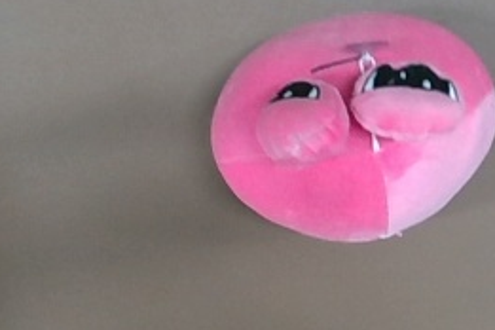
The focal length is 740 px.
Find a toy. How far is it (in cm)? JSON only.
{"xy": [357, 120], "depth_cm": 40.7}
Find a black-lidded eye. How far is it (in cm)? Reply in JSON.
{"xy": [302, 88], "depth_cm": 40.3}
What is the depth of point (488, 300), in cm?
57.8
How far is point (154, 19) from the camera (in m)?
0.57
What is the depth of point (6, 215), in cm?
61.9
